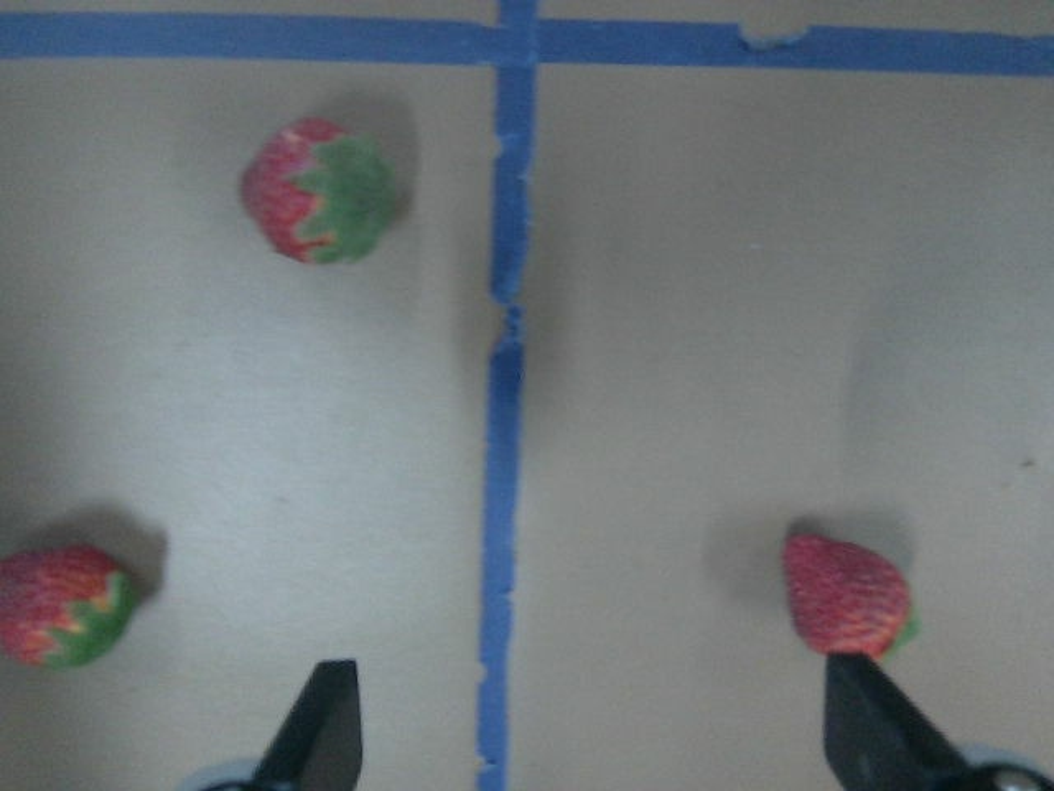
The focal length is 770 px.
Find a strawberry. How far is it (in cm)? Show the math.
Pixel: (317, 188)
Endpoints: (278, 134), (366, 251)
Span in the image = sqrt((366 - 278)^2 + (251 - 134)^2) = 146 px
True span ≈ 3.0 cm
Distance = focal length * true span / span in the image = 770 * 3.0 / 146 = 15.8 cm
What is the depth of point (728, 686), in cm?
23.5
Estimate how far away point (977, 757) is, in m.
0.247
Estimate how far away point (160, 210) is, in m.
0.189
